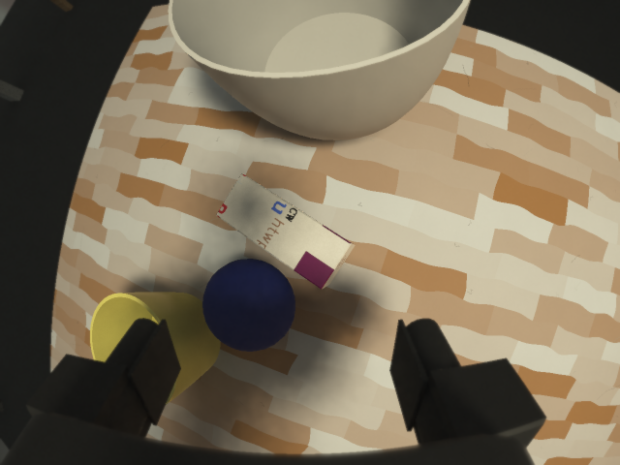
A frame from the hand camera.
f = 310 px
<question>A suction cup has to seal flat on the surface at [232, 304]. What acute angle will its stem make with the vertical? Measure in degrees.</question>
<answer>9</answer>
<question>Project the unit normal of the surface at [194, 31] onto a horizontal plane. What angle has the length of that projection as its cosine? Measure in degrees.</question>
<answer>1</answer>
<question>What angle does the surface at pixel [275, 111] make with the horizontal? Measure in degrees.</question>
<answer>87</answer>
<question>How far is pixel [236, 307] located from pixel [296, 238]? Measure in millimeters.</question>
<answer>51</answer>
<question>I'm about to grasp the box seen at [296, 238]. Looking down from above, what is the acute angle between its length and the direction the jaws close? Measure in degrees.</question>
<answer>34</answer>
